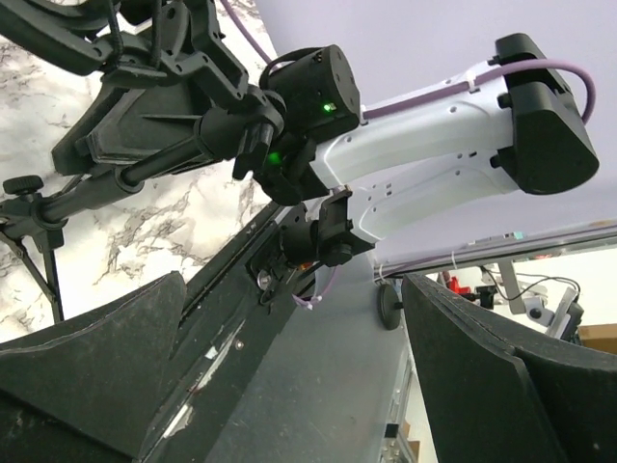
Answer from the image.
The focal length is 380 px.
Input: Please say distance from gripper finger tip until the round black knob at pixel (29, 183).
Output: 241 millimeters.
